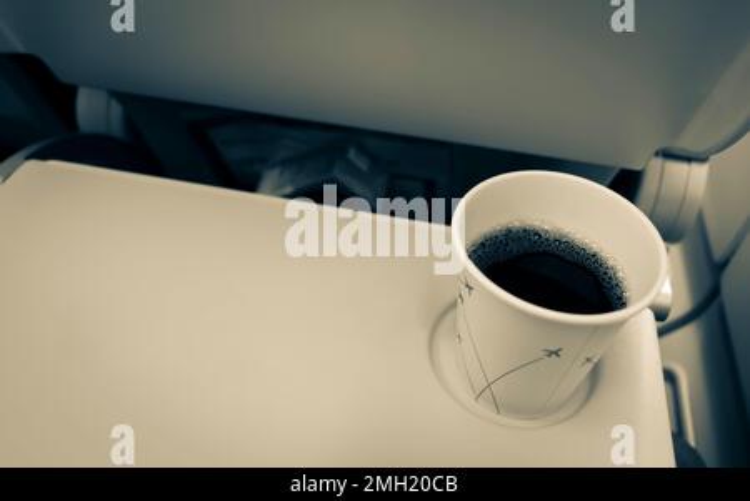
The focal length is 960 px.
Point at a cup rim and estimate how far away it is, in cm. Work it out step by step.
Position in the image: (544, 310)
Edges: (454, 222), (660, 288)
Size in the image = √((660 - 454)² + (288 - 222)²) = 216 px
Actual size ≈ 7.2 cm
Distance = focal length × actual size / size in the image = 960 × 7.2 / 216 = 32.0 cm
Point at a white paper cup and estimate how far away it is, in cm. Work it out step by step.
Position in the image: (532, 333)
Edges: (499, 413), (587, 180)
Size in the image = √((587 - 499)² + (413 - 180)²) = 249 px
Actual size ≈ 9.0 cm
Distance = focal length × actual size / size in the image = 960 × 9.0 / 249 = 34.7 cm
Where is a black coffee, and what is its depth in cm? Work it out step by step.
Position in the image: (550, 270)
Edges: (474, 243), (625, 295)
Size in the image = √((625 - 474)² + (295 - 243)²) = 160 px
Actual size ≈ 6.0 cm
Distance = focal length × actual size / size in the image = 960 × 6.0 / 160 = 36.0 cm
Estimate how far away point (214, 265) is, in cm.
41.0
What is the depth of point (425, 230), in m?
0.423
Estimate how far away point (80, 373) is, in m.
0.375
